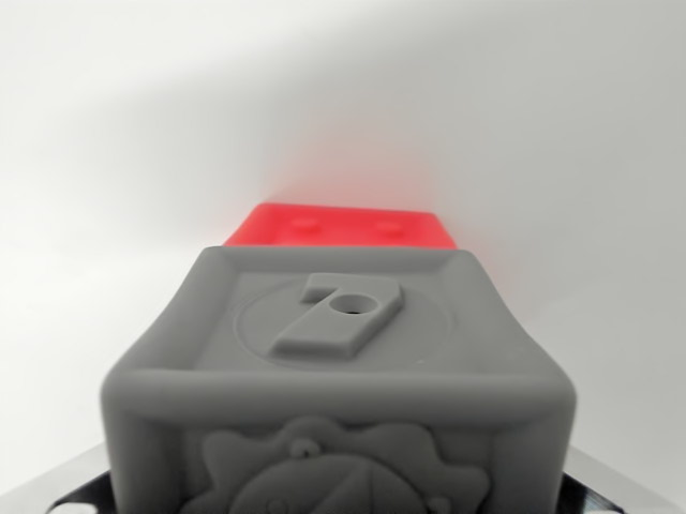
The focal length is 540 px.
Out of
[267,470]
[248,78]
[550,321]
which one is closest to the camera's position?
[267,470]

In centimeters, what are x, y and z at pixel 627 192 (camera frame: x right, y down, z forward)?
(8.2, -2.0, 16.2)

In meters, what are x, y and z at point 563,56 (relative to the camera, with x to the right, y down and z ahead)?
(0.059, -0.056, 0.151)

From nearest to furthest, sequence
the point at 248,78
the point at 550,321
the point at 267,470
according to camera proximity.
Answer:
the point at 267,470
the point at 248,78
the point at 550,321

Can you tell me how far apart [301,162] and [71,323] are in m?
0.091

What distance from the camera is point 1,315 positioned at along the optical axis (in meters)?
0.173

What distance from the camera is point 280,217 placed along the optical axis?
153 mm

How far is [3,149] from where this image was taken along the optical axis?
15.8cm

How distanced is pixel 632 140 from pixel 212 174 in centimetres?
12.2

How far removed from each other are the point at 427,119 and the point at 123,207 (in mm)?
93

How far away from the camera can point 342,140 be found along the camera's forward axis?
0.158 meters

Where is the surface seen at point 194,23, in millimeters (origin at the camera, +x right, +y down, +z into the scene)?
(-43, -64, 149)

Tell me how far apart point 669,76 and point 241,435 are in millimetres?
151

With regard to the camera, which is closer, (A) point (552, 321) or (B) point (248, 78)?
(B) point (248, 78)

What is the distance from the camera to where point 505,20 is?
148 mm

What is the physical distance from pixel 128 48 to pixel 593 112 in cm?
13.1

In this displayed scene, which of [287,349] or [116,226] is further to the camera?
[116,226]

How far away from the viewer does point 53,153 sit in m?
0.159

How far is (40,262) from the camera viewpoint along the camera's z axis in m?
0.168

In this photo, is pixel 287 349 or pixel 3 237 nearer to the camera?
pixel 287 349

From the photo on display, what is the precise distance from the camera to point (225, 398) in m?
0.068

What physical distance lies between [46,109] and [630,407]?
0.671 ft

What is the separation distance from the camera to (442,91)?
0.154 meters
